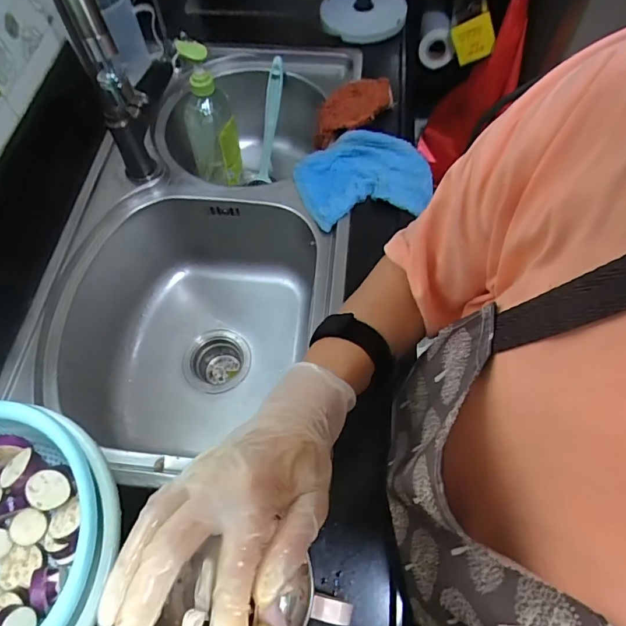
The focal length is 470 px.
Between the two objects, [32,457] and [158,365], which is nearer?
[32,457]

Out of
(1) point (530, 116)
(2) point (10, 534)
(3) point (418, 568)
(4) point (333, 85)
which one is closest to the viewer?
(1) point (530, 116)

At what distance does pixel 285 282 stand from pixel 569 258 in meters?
0.60

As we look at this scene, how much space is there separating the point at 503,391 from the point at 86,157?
0.80m

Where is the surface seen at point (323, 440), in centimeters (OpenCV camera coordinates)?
(0.6, 7.9, 29.0)

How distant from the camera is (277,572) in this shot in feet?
0.75

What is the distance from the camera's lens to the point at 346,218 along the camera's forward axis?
2.164 feet

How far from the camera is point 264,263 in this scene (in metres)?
0.79

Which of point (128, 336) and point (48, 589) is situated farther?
point (128, 336)

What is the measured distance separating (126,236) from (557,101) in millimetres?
634

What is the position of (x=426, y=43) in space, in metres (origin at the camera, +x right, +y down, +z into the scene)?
(0.256, -0.607, 1.055)

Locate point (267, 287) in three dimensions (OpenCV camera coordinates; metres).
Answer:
(-0.079, -0.045, 0.817)

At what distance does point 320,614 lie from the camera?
0.37 m

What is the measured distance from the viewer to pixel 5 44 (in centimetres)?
62.0

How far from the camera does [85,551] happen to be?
0.39m

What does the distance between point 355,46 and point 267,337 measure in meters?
0.54

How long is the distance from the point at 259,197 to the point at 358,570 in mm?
502

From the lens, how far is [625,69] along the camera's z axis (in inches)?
8.22

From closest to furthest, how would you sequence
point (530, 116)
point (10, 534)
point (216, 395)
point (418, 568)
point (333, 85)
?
1. point (530, 116)
2. point (418, 568)
3. point (10, 534)
4. point (216, 395)
5. point (333, 85)

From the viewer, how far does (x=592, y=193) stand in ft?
0.72

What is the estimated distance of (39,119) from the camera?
2.371ft

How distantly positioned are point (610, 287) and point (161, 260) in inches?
27.24

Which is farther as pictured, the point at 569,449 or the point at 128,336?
the point at 128,336
